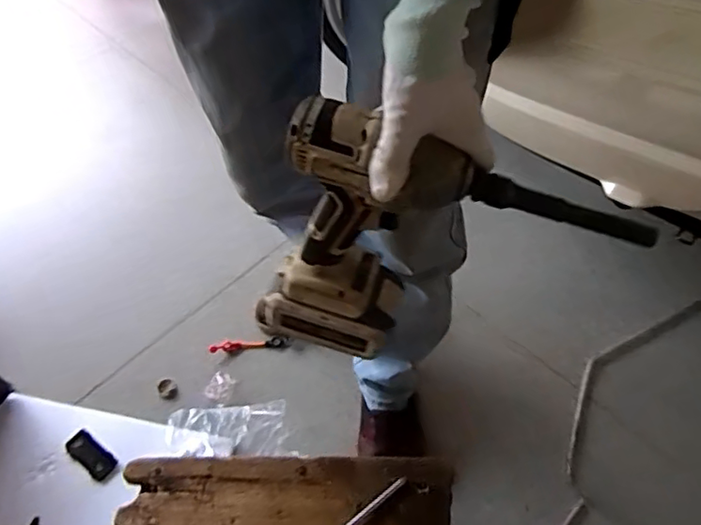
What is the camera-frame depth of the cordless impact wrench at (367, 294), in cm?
45.5
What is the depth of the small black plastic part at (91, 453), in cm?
85.6
